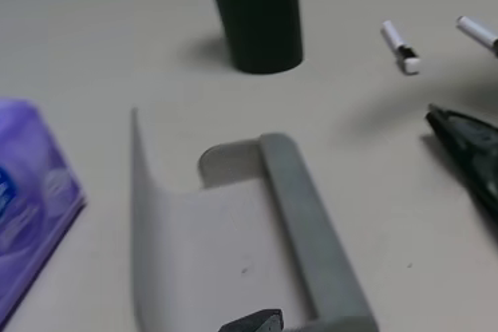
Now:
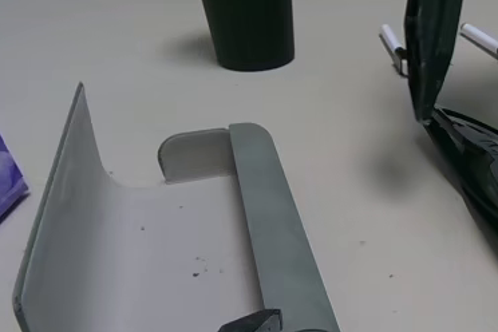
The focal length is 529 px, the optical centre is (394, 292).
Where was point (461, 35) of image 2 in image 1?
[458, 28]
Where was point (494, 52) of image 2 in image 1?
[490, 46]
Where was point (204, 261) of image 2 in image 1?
[249, 258]
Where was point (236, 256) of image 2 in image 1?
[275, 253]
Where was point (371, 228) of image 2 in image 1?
[389, 223]
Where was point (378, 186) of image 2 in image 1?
[392, 184]
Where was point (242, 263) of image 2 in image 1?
[282, 258]
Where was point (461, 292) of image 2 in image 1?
[469, 277]
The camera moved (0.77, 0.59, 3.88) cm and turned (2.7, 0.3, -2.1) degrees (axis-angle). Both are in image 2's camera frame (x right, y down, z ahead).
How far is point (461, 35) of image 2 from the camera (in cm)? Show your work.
Match in image 1: (458, 28)
Lens distortion: small
Corrected for the turn = (458, 28) rotated by (-2.7, -0.3, 2.1) degrees = (463, 61)
Parallax in y = 61 − 35 = 26 px
Pixels from centre = 61 − 292 = -231 px
Depth = (focal length × move down − pixels from centre × move ahead) / parallax = (529 × 0.59 − (-231) × 3.88) / 26 = (312.11 − (-896.28)) / 26 = 1208.39 / 26 = 46.5 cm
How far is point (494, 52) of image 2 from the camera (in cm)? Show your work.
Match in image 1: (490, 46)
Lens distortion: small
Corrected for the turn = (490, 46) rotated by (-2.7, -0.3, 2.1) degrees = (494, 79)
Parallax in y = 79 − 52 = 27 px
Pixels from centre = 79 − 292 = -213 px
Depth = (focal length × move down − pixels from centre × move ahead) / parallax = (529 × 0.59 − (-213) × 3.88) / 27 = (312.11 − (-826.44)) / 27 = 1138.55 / 27 = 42.2 cm
